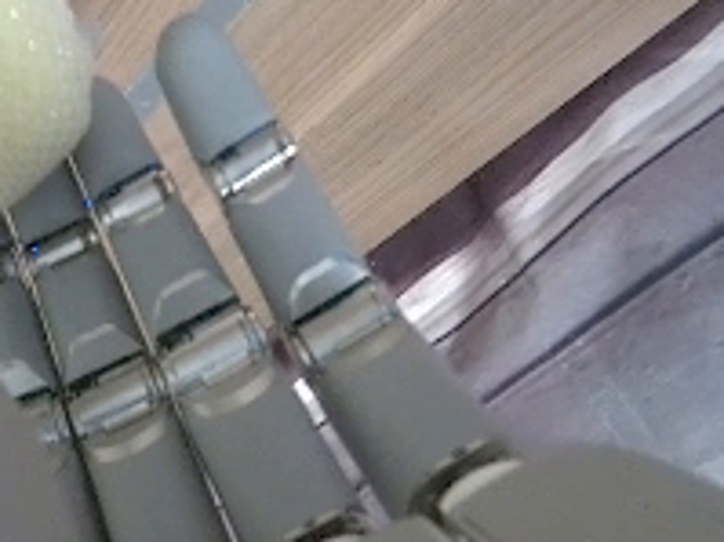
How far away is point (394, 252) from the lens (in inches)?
21.45

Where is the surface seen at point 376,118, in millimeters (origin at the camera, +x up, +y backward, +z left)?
(62, -395, -1)

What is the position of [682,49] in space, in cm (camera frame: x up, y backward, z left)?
(10.0, -50.0, -15.3)

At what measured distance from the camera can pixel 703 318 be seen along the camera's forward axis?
480 millimetres

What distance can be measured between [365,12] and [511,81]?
0.135 metres

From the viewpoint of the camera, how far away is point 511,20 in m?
0.383

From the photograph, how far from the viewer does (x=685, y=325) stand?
19.11 inches

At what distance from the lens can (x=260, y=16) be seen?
28.4 cm

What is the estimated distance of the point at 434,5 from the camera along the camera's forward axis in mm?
343

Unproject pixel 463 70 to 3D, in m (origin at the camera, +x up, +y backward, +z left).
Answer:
(0.079, -0.400, -0.038)

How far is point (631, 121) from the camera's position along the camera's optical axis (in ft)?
1.638

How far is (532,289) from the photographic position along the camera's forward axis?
0.513 m

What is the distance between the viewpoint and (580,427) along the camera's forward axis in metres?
0.515
